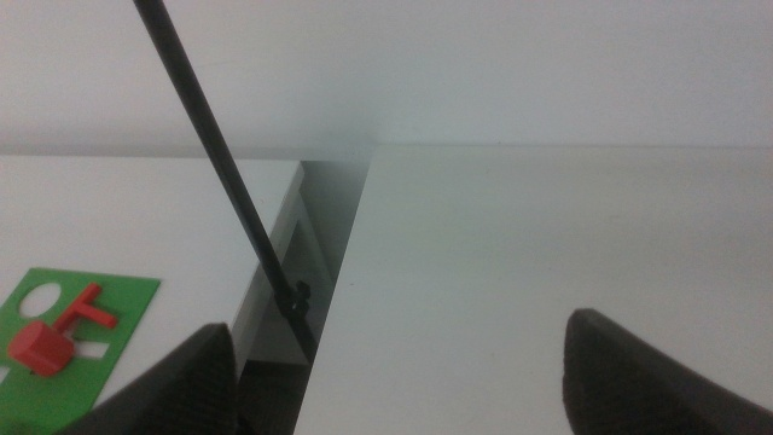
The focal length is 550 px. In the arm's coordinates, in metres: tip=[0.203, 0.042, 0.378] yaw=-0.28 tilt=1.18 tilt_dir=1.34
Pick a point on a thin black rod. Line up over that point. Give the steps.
Thin black rod: pixel (224, 170)
Spot straight below the gripper: below the image
Gap right in the image ≈ -0.177 m
Gap up in the image ≈ 0.328 m
Image right, in the arm's axes = (cos(yaw), sin(yaw)) = (cos(-0.28), sin(-0.28)) = (0.961, -0.276)
Image up, in the arm's axes = (-sin(yaw), cos(yaw)) = (0.276, 0.961)
Move = gap right × image right + gap up × image up = -0.177 × (0.961, -0.276) + 0.328 × (0.276, 0.961) = (-0.080, 0.364) m
Goal = tip + move = (0.203, 0.042) + (-0.080, 0.364) = (0.123, 0.406) m
Distance to move = √((-0.080)² + 0.364²) = 0.373 m
Lined up already (within 0.02 m)? 0.373 ≥ 0.02, so no
